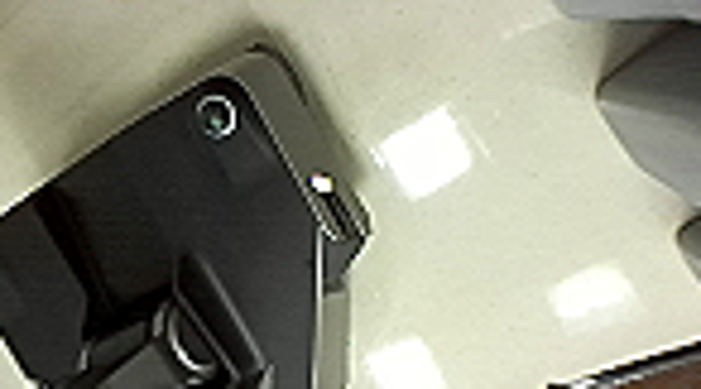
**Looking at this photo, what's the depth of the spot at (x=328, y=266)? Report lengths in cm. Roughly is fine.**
Approx. 60 cm

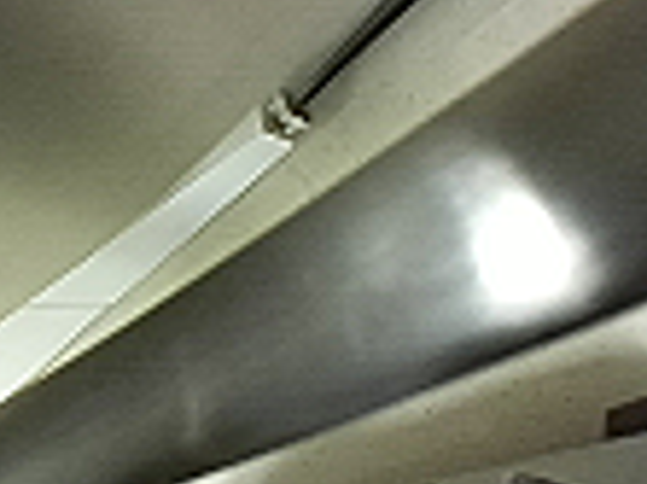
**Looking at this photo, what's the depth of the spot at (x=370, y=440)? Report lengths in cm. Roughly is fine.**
Approx. 76 cm

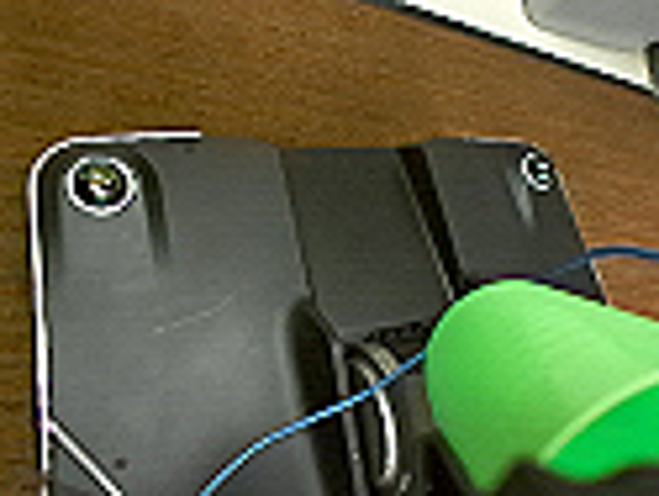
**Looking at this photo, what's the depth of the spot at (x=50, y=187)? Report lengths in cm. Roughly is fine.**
Approx. 42 cm

